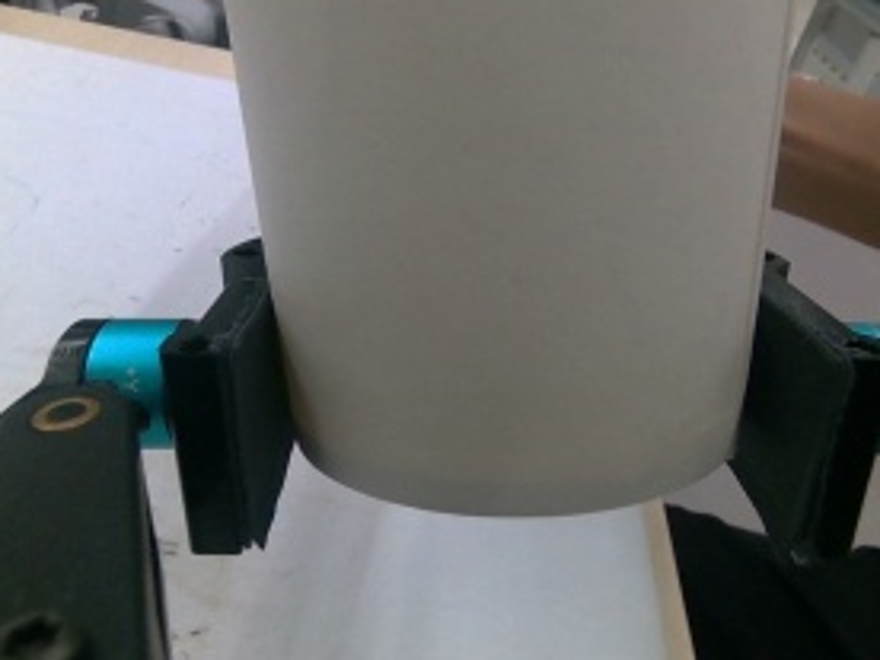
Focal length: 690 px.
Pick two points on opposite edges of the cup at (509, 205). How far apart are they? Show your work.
Actual span ≈ 5.6 cm
Edge pixels: (259, 205), (770, 205)
Span in the image = 770 − 259 = 511 px
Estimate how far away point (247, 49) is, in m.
0.071
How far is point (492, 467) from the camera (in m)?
0.073
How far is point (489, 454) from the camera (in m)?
0.072
